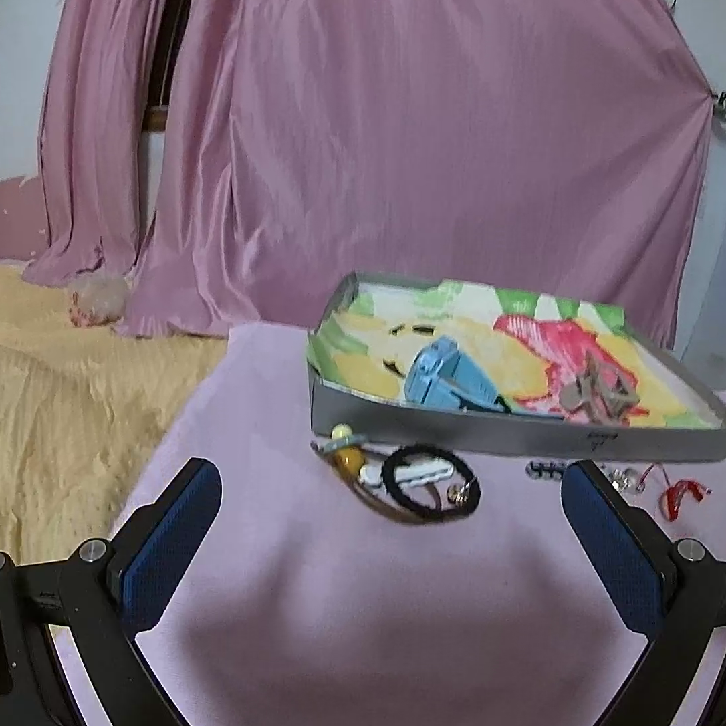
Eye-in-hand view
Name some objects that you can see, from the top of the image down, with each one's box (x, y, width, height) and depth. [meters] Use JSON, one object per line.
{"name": "clear plastic bag", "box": [68, 274, 61, 53], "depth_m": 0.931}
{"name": "blue hair claw clip", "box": [404, 336, 109, 77], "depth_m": 0.277}
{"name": "black hair tie", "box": [381, 443, 100, 78], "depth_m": 0.217}
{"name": "red hair tie", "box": [635, 463, 76, 59], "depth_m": 0.214}

